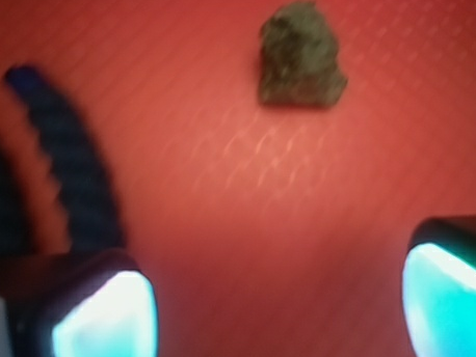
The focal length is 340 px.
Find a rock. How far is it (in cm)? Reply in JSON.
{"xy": [299, 58], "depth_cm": 10.6}
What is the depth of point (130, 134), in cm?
12.5
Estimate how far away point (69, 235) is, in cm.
10.2
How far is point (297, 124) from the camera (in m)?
0.132
